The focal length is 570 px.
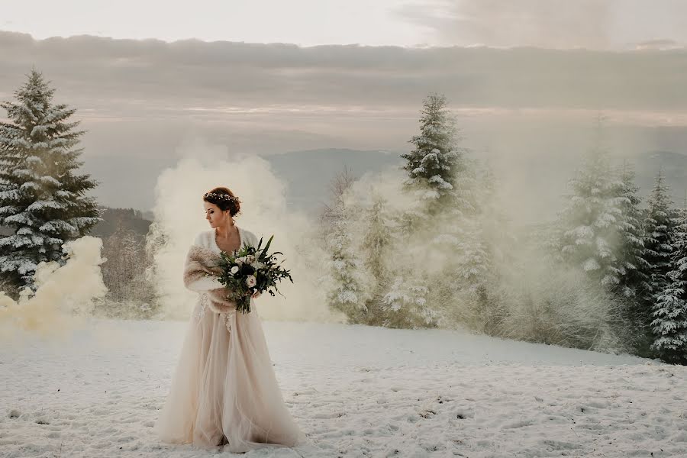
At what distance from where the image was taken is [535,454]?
5977mm

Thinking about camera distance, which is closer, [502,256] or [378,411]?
[378,411]

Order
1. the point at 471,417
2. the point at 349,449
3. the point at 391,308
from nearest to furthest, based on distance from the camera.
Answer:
the point at 349,449
the point at 471,417
the point at 391,308

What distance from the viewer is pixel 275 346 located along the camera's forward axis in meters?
18.2

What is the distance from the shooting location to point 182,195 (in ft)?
70.3

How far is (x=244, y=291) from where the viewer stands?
18.5 feet

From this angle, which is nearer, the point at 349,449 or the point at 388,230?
the point at 349,449

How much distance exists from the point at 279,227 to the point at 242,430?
17.7 m

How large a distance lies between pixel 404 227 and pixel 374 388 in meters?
18.3

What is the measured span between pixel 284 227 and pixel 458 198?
8739mm

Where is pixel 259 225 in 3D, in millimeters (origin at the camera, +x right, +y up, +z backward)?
(-3255, 134, -22234)

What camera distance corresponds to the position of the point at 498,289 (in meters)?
25.3

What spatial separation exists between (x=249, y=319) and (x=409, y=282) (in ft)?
63.1

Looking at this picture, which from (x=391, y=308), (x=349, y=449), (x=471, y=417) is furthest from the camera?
(x=391, y=308)

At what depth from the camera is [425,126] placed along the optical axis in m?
27.6

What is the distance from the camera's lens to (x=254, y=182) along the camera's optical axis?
21719 millimetres

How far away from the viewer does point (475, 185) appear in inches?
1093

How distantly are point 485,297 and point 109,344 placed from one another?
15.7 metres

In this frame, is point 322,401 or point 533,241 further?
point 533,241

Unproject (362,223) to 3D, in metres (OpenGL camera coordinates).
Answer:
(0.86, 0.26, -26.41)

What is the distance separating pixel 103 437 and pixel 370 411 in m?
3.25

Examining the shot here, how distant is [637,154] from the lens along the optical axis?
2922 centimetres

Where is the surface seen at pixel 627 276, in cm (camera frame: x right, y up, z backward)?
(1354, -227, -2719)
